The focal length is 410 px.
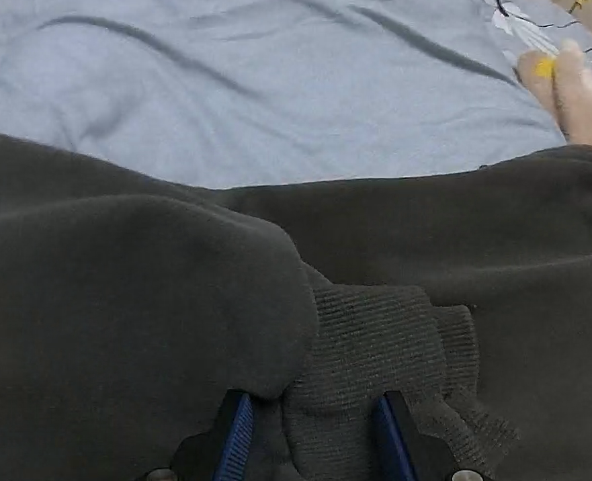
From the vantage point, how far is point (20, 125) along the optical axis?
0.16 m

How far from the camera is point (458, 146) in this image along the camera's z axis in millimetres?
221

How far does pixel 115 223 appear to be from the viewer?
116 millimetres

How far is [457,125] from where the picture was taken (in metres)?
0.23

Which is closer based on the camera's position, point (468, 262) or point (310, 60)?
point (468, 262)

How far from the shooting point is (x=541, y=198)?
0.509ft

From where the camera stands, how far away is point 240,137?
202 mm

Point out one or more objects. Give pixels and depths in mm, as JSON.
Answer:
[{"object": "dark grey sweatshirt", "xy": [34, 278], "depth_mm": 110}, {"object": "bunched ribbed cuff", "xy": [384, 345], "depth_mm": 112}, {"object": "blue floral bedspread", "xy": [182, 23], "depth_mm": 215}]

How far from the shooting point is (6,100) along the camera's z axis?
167 millimetres

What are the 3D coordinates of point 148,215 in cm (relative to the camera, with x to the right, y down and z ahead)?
(-4.3, -0.8, 11.7)

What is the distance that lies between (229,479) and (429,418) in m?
0.06

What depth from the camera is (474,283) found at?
13.3 cm

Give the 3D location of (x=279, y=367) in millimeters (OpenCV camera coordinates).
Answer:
(-4, 34, 108)

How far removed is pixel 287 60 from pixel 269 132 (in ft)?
0.18

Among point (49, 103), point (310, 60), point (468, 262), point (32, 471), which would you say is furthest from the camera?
point (310, 60)

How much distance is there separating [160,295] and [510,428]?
0.382 feet

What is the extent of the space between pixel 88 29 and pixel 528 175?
24.0 centimetres

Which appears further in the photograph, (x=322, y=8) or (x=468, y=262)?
(x=322, y=8)
